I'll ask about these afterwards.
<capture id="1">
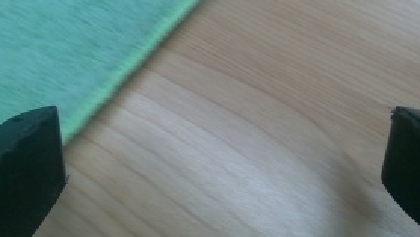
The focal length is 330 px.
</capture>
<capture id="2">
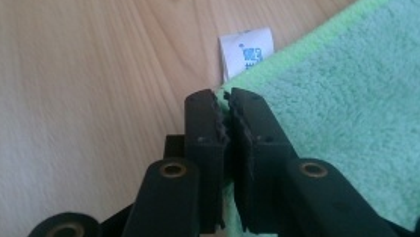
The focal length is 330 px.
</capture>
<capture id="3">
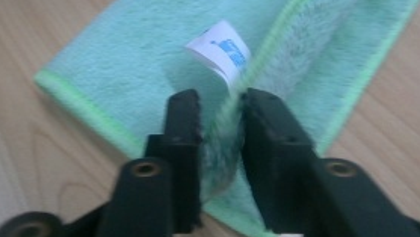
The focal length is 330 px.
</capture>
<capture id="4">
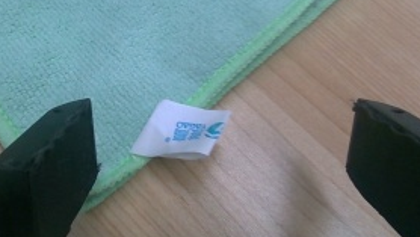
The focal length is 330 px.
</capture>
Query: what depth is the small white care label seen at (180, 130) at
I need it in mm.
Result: 114 millimeters
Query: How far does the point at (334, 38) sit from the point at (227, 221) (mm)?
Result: 94 millimeters
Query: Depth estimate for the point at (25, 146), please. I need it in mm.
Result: 66 millimeters
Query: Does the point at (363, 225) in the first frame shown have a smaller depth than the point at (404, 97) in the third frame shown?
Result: yep
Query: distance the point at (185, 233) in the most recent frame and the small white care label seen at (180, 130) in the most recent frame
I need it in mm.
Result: 35 millimeters
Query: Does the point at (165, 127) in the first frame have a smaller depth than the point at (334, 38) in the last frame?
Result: yep
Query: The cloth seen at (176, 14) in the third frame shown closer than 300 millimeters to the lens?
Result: yep
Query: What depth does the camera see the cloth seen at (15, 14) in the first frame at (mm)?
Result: 139 millimeters
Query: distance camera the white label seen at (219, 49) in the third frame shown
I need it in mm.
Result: 119 millimeters
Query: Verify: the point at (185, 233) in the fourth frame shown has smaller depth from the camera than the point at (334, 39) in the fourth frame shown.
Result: yep
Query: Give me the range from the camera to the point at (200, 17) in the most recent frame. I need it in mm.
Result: 139 millimeters
